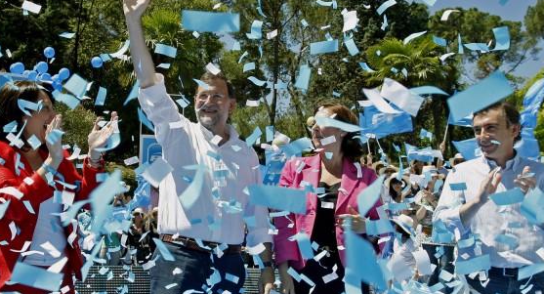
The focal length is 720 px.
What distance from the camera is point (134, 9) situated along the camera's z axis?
3325mm

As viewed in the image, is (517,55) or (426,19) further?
(517,55)

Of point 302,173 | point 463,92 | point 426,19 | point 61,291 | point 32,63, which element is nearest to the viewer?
point 463,92

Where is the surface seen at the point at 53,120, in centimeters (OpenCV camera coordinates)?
(-102, -12, 334)

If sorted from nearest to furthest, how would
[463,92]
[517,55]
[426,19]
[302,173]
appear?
[463,92], [302,173], [426,19], [517,55]

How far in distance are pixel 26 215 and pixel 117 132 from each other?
623mm

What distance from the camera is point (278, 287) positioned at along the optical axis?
4.04m

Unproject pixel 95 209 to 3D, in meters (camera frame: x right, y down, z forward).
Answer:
(-0.79, 0.28, 3.20)

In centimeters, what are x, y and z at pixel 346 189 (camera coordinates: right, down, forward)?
(39, 22, 378)

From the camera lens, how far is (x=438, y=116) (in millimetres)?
30636

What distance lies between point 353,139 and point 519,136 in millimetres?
866

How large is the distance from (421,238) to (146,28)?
55.0 feet

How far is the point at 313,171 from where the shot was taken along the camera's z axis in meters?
3.85

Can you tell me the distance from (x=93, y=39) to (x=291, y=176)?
30206 mm

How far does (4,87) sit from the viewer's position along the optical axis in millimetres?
3404

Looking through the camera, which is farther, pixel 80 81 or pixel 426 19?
pixel 426 19

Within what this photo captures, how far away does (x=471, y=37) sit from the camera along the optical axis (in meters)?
49.7

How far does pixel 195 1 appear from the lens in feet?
107

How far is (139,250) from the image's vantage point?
12152 millimetres

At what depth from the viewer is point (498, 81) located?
2.69 m

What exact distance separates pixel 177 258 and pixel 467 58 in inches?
1567

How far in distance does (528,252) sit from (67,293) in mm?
2176

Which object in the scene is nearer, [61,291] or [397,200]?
[61,291]
